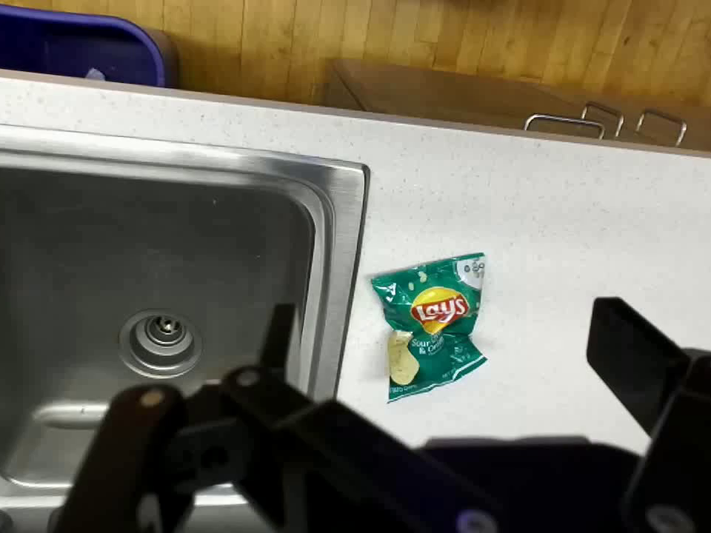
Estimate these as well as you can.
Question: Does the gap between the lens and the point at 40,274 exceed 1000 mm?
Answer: no

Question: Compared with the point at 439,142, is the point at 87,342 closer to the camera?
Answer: no

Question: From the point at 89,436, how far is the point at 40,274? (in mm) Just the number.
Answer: 246

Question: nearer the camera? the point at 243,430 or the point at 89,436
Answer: point at 243,430

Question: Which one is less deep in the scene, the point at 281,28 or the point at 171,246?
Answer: point at 171,246

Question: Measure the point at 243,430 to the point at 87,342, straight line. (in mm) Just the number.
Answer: 708

